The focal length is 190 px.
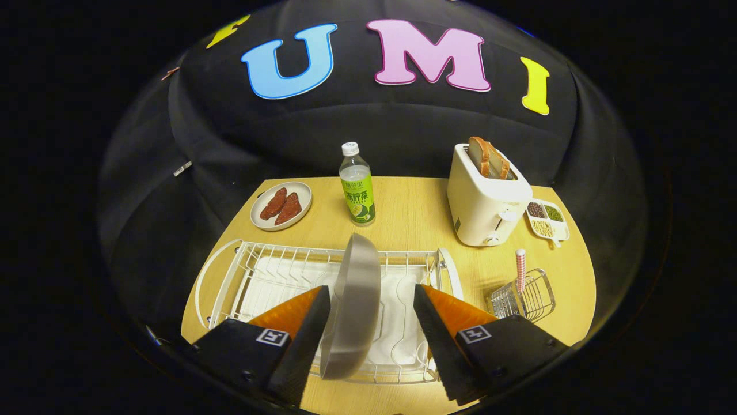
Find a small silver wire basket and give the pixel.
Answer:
[527,299]

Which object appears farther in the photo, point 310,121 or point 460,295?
point 310,121

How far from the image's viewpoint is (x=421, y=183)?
0.538m

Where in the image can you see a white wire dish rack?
(270,276)

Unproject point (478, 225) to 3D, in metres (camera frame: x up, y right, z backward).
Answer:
(-0.021, 0.192, -0.309)

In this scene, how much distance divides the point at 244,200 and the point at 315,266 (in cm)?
73.0

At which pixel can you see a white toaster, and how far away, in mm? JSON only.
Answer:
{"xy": [483, 202], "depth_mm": 270}

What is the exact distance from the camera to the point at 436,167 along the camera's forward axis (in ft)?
1.975

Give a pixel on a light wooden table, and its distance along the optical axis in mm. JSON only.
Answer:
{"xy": [415, 208], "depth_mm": 466}

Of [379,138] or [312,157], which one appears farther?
[312,157]

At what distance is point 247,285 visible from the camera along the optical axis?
1.064 feet

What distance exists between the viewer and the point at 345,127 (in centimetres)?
50.6

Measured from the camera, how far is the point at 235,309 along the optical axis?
0.272 meters

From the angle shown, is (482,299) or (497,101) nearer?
(482,299)

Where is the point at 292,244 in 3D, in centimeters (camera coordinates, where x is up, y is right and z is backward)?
(-7.9, -19.2, -41.1)

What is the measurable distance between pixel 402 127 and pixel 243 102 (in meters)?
0.554

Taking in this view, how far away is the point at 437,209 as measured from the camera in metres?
0.454

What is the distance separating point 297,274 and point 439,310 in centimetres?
32.4

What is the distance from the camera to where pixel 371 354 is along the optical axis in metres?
0.223

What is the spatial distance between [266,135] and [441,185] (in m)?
0.615

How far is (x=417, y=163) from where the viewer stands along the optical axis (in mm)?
596
